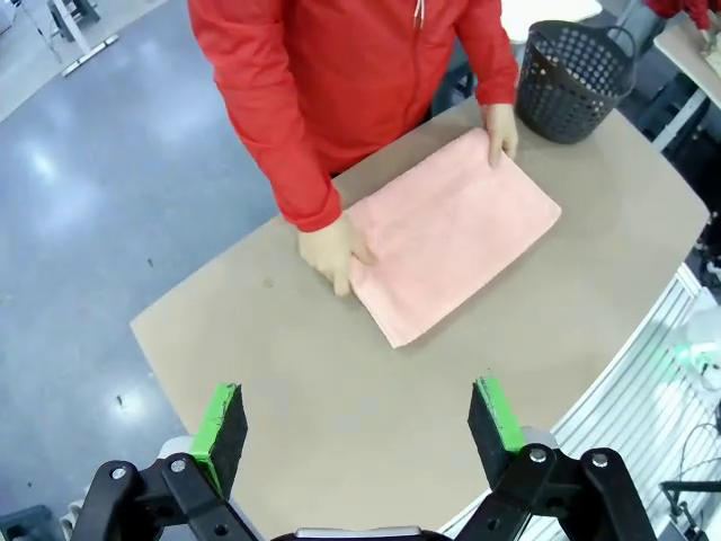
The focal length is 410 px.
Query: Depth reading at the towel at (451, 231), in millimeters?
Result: The camera is 709 mm from the towel at (451, 231).
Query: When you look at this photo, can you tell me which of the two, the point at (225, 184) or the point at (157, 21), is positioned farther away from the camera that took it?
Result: It would be the point at (157, 21).
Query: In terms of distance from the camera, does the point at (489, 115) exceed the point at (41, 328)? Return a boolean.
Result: false
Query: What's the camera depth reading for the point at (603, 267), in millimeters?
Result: It's about 700 mm away.
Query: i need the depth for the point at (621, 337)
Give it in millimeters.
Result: The camera is 652 mm from the point at (621, 337).
